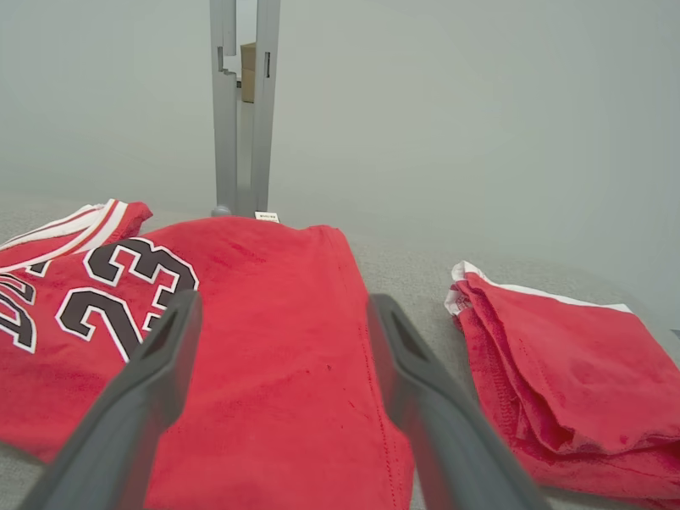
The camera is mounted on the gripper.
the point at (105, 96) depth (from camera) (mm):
642
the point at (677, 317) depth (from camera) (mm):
917
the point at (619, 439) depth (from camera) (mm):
229
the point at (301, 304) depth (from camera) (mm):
325
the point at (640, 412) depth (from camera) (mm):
245
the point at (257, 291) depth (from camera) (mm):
327
